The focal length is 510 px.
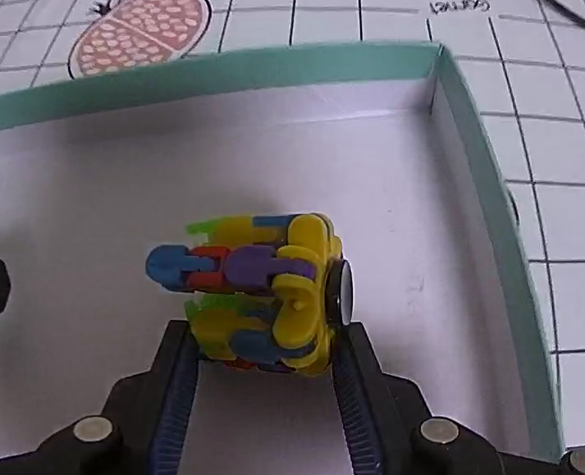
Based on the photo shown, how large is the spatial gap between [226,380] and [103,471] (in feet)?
0.216

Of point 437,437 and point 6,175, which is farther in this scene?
point 6,175

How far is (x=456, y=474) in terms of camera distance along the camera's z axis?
2.66 inches

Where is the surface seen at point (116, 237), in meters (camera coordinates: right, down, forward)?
(-0.057, 0.000, 0.157)

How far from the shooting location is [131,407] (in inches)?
3.24

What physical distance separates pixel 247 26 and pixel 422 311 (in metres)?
0.140

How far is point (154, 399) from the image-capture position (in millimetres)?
84

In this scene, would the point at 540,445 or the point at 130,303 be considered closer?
the point at 540,445

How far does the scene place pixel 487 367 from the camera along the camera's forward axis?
0.129 m

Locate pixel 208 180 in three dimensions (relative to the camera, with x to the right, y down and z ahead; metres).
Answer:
(-0.027, -0.019, 0.164)

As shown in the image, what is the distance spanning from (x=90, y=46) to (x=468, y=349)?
7.88 inches

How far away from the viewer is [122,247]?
0.155 metres

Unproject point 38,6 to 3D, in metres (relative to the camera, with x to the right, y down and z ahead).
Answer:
(-0.137, -0.125, 0.229)

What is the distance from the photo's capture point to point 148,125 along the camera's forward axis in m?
0.171

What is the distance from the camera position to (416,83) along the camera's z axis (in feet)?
0.531

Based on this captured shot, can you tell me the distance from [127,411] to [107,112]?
11.8 cm

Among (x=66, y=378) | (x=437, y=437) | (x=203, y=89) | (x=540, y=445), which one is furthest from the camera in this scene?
(x=203, y=89)

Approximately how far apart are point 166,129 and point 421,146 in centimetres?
8.9

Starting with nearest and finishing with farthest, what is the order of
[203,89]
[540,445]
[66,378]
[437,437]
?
[437,437]
[540,445]
[66,378]
[203,89]

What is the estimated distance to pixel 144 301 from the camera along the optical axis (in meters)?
0.147

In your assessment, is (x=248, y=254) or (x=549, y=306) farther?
(x=549, y=306)

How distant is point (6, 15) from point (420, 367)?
10.59 inches

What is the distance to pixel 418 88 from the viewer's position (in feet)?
0.537
